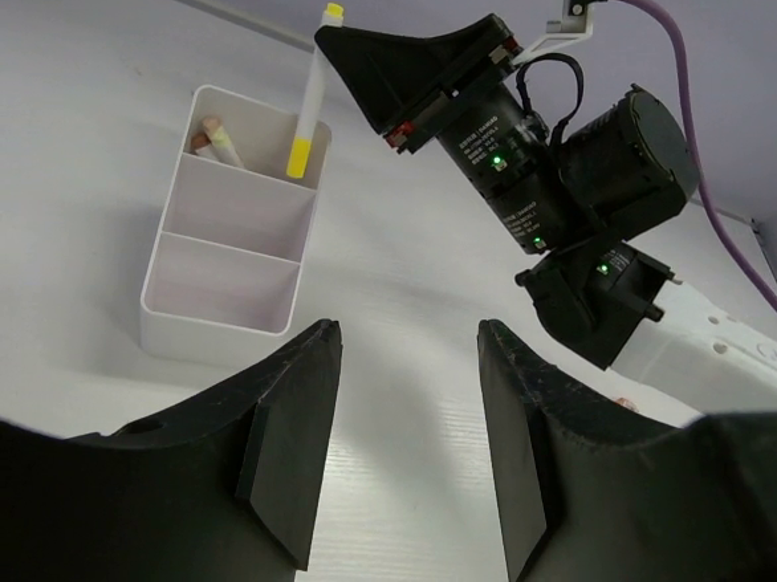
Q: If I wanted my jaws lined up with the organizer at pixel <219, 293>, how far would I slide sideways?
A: Approximately 0.150 m to the left.
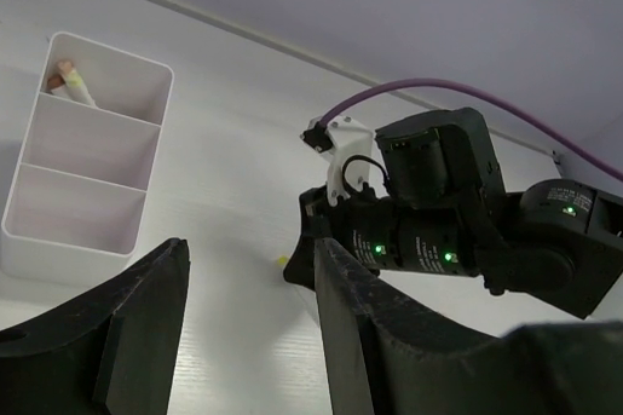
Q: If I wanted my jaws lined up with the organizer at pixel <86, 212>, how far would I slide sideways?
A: Approximately 0.141 m to the left.
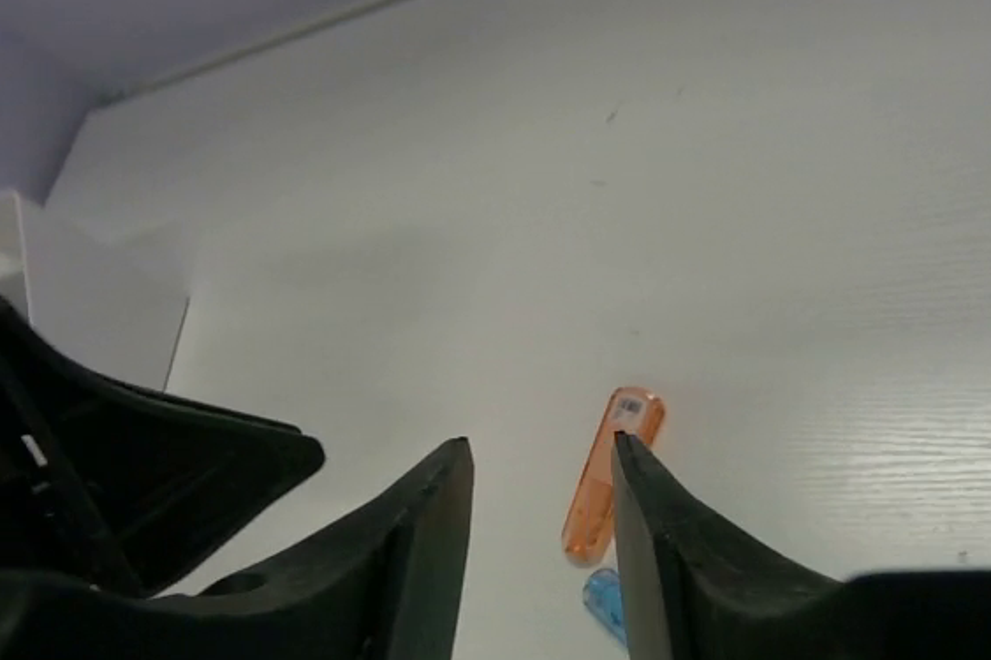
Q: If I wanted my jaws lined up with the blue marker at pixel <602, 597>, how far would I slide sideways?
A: Approximately 0.022 m to the right.
